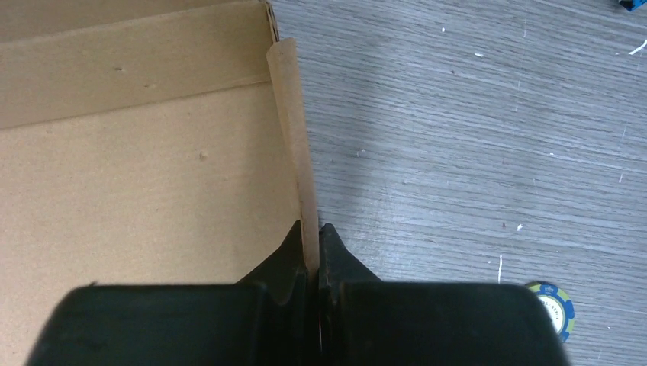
Q1. I wonder if the spot at x=214, y=72 is further away from the camera than the spot at x=614, y=280. Return a boolean.
A1. False

Q2. Which of the spot at x=597, y=166 and the spot at x=47, y=41 is at the greater distance from the camera? Use a full sentence.
A2. When the spot at x=597, y=166 and the spot at x=47, y=41 are compared by camera distance, the farther is the spot at x=597, y=166.

Q3. Need depth of the spot at x=478, y=133 from the camera. Use a full sentence.
A3. In this image, the depth of the spot at x=478, y=133 is roughly 0.165 m.

